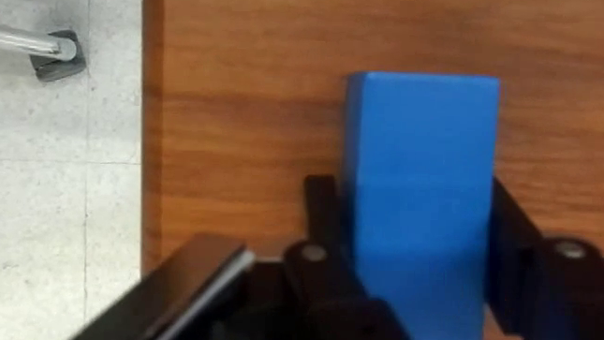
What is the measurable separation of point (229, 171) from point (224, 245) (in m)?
0.051

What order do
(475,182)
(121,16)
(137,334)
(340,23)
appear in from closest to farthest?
(137,334), (475,182), (340,23), (121,16)

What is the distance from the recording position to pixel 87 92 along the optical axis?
898 millimetres

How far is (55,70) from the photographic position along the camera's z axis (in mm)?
842

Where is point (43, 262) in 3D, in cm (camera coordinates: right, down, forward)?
(-34.7, 12.4, 92.5)

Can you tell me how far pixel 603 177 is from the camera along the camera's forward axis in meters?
0.182

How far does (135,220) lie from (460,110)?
2.690ft

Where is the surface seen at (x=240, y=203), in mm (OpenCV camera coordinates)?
(-16, 9, 178)

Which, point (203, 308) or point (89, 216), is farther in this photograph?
point (89, 216)

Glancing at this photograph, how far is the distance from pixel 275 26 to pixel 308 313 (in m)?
0.089

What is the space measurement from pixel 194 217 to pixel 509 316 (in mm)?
80

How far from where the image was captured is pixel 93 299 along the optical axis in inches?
36.73

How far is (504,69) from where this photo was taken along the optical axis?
0.576 feet

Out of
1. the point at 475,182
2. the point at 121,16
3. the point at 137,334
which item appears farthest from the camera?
the point at 121,16

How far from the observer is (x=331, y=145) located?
0.579 ft

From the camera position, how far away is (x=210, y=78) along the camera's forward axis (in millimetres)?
172

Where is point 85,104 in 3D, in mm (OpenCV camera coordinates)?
(-285, -87, 900)

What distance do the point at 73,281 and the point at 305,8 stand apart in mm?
841

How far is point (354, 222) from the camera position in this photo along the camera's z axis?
0.150m

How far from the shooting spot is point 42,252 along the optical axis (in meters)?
0.923

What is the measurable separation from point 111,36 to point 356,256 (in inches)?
31.81

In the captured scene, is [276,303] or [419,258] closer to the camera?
[276,303]

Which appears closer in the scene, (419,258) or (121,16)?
(419,258)
